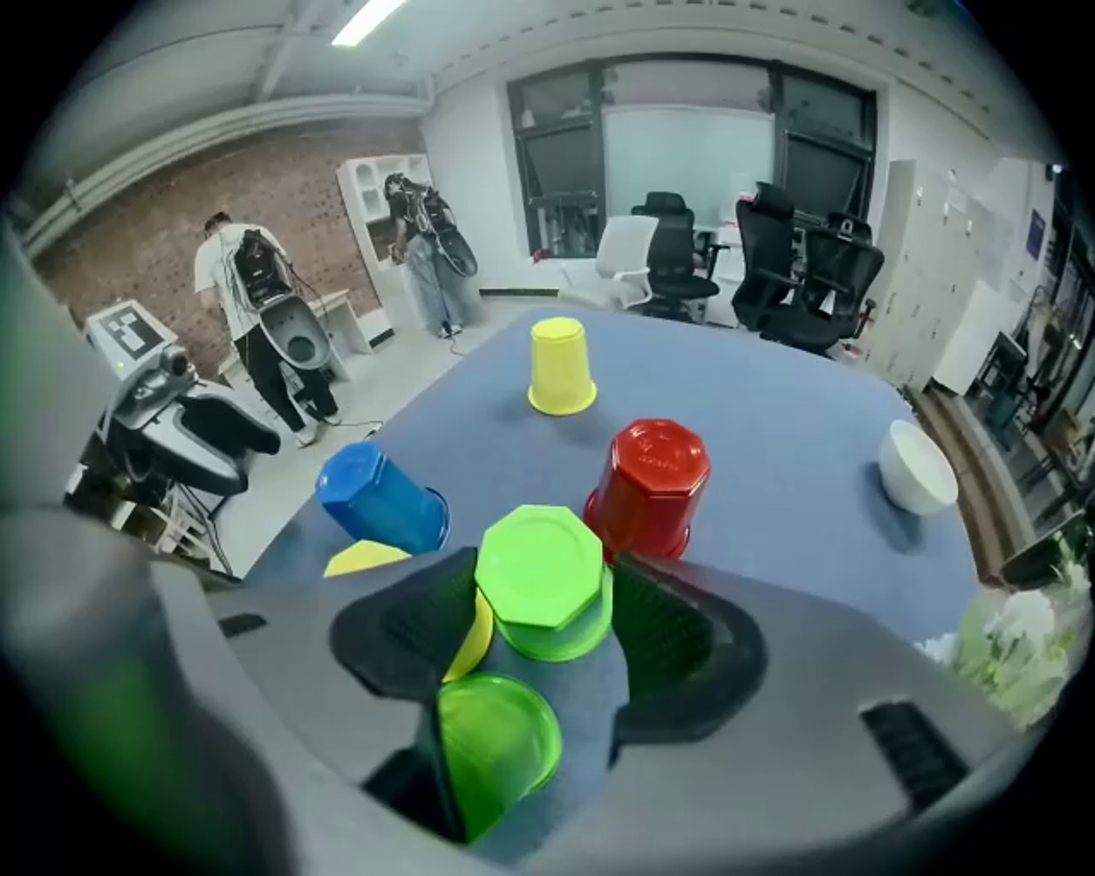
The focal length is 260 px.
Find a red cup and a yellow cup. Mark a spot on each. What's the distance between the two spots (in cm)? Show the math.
Red cup: pixel (640, 509), depth ≈ 11.5 cm
Yellow cup: pixel (560, 390), depth ≈ 24.3 cm
Gap across the image ≈ 8.0 cm
Depth gap = 24.3 - 11.5 = 12.8 cm
Straight-line distance = √(gap across the image² + depth gap²) = √(8.0² + 12.8²) = 15.1 cm
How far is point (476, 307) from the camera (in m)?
3.019
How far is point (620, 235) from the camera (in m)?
1.492
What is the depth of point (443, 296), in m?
2.384
